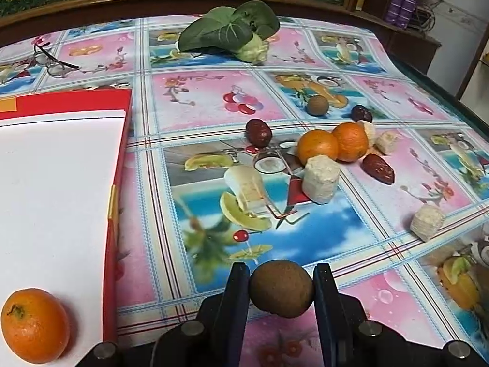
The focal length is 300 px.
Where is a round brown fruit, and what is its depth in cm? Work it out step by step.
Pixel: (281, 289)
Endpoints: (273, 314), (290, 260)
Span in the image = √((290 - 273)² + (314 - 260)²) = 57 px
True span ≈ 2.2 cm
Depth = focal length · true span / span in the image = 300 · 2.2 / 57 = 11.6 cm
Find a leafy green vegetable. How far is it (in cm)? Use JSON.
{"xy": [231, 30], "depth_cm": 33.5}
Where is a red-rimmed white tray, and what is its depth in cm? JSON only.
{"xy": [59, 206], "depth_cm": 14.5}
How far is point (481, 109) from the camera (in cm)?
115.8
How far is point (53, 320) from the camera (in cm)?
8.6
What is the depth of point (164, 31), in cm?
37.2
